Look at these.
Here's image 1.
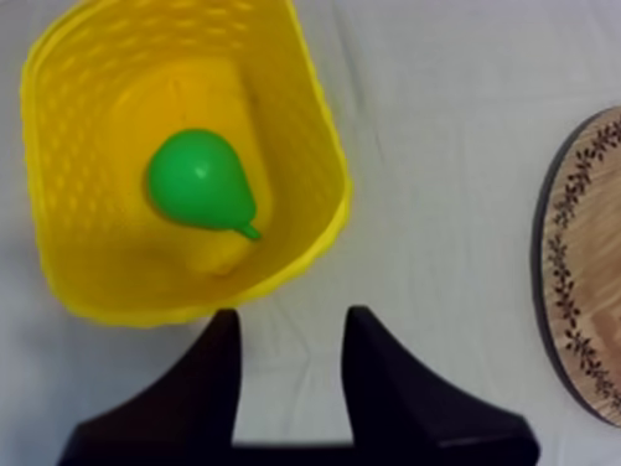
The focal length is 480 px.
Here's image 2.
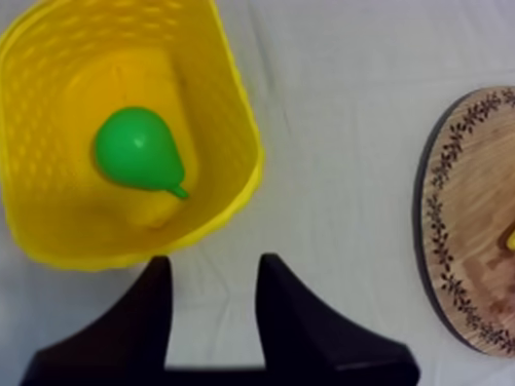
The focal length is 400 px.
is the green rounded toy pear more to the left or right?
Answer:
left
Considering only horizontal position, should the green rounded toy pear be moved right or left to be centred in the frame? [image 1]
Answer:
right
